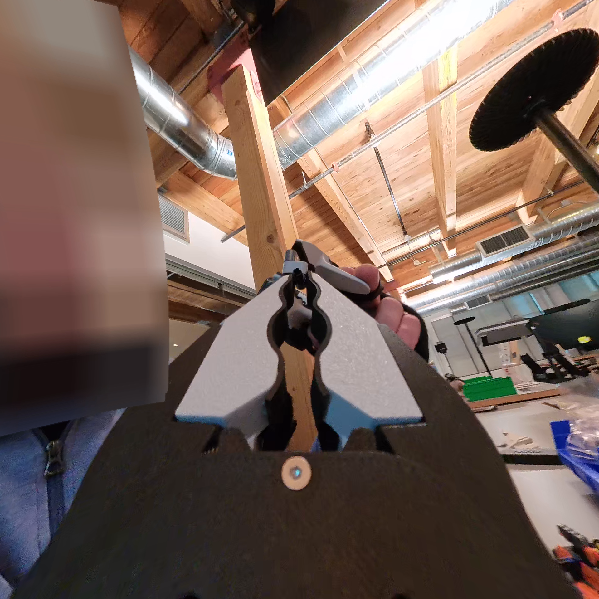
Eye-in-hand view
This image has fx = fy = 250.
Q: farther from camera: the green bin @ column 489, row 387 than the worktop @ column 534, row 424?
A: Yes.
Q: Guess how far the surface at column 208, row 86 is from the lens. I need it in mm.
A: Somewhere near 1664 mm.
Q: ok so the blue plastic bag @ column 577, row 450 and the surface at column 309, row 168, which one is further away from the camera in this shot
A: It would be the surface at column 309, row 168.
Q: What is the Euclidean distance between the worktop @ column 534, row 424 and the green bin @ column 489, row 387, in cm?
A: Roughly 78.6 cm in a straight line.
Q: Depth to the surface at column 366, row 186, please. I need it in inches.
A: The surface at column 366, row 186 sits about 132.1 in away.
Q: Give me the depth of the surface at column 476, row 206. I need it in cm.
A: It's roughly 427.4 cm from the lens.
